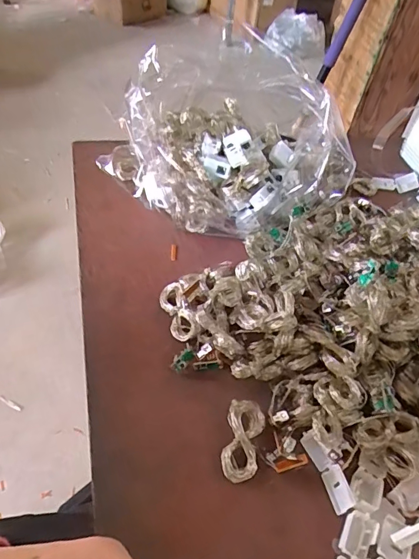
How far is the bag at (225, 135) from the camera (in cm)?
46.4
